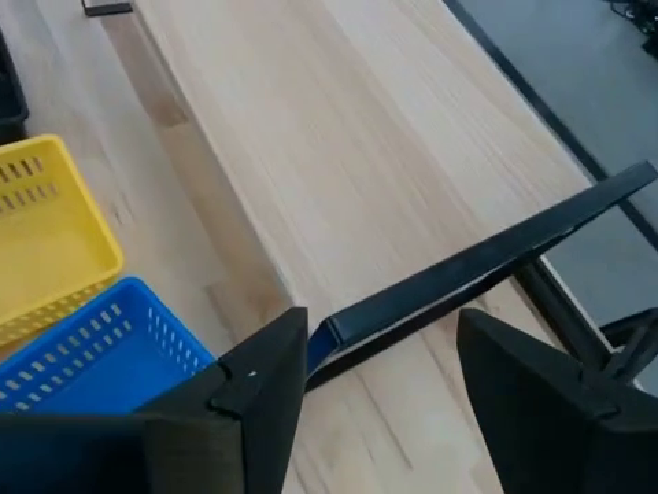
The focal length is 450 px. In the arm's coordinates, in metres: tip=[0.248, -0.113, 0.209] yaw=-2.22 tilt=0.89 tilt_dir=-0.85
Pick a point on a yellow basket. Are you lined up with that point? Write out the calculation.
Yellow basket: at (14, 254)
Where the gripper would land, going straight down: (278, 430)
Gap right in the picture: about -0.193 m
Gap up in the picture: about 0.109 m
Picture right, in the arm's axes = (cos(yaw), sin(yaw)) = (cos(-2.22), sin(-2.22)) = (-0.605, -0.797)
Picture up, in the arm's axes = (-sin(yaw), cos(yaw)) = (0.797, -0.605)
Move = gap right * picture right + gap up * picture up = -0.193 * (-0.605, -0.797) + 0.109 * (0.797, -0.605) = (0.204, 0.088) m
Goal = tip + move = (0.248, -0.113) + (0.204, 0.088) = (0.452, -0.025) m
Distance to move = sqrt(0.204^2 + 0.088^2) = 0.222 m
Lined up (within 0.02 m)? 0.222 >= 0.02, so no
